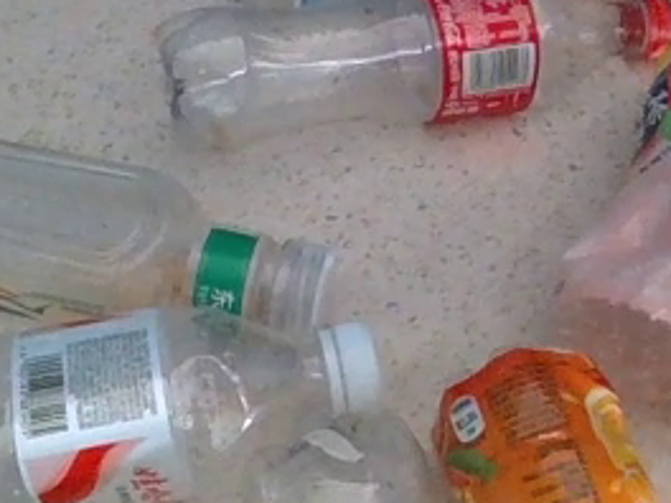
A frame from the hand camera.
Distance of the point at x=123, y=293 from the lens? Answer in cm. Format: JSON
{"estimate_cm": 36.6}

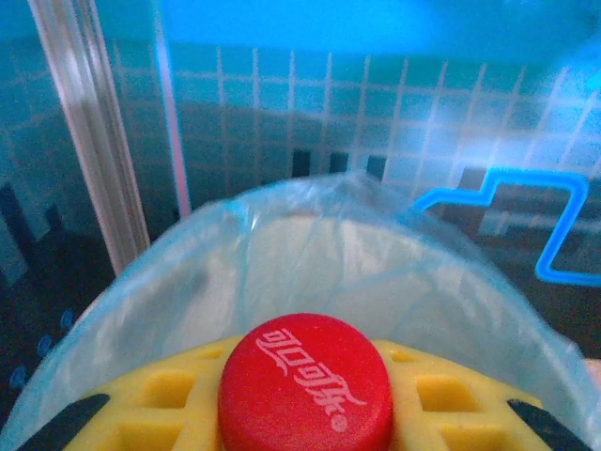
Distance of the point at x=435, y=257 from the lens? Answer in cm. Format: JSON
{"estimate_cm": 25.9}

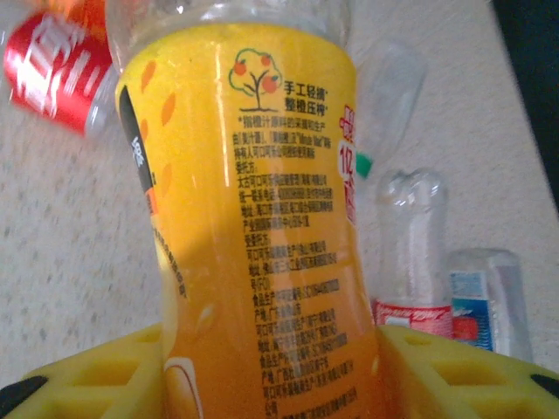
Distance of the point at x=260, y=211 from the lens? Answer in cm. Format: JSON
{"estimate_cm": 6.3}

